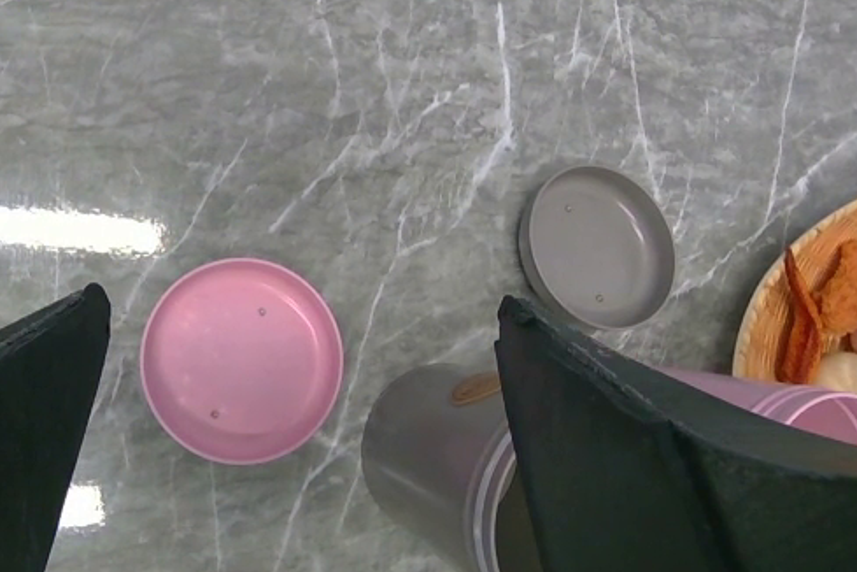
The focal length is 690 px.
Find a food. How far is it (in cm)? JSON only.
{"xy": [849, 300], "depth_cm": 49.4}
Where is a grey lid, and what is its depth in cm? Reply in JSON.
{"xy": [596, 239], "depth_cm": 47.1}
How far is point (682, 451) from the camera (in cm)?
7.1
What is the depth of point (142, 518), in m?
0.383
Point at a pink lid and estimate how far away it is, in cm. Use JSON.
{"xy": [242, 358], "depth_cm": 39.6}
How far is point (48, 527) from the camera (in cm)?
12.0
